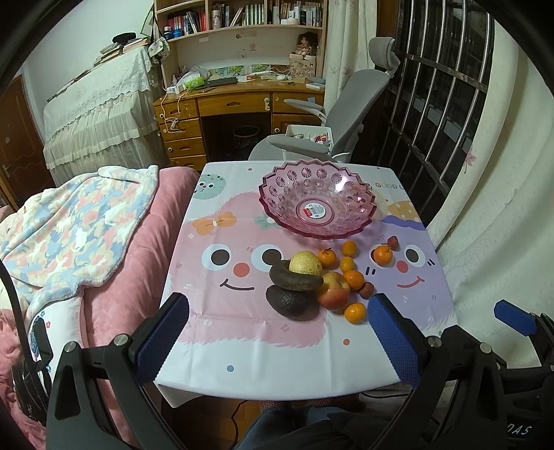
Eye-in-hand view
(1) Camera distance of the spot at (x=258, y=207) (centimetres)? No need to be exact.
Solution: 54
(2) Which object, the spot at (x=221, y=340) or the spot at (x=202, y=216), has more distance to the camera?
Solution: spot at (x=202, y=216)
(3) For the spot at (x=411, y=292) and the spot at (x=376, y=191), which is farther from the camera?
Solution: spot at (x=376, y=191)
(4) How far off is the spot at (x=401, y=254) from whoever took this picture (centimetres)? No need to be exact.
Solution: 45
(5) From the camera, how far is the spot at (x=248, y=264) (centimetres)? No need to be exact.
Solution: 44
(6) From the spot at (x=221, y=340), how far is the spot at (x=202, y=216) (centimetres)? No need to be exact.
Solution: 31
(7) How far is the spot at (x=376, y=191) to the spot at (x=401, y=254) (centimetres)? No need to be exact.
Solution: 23
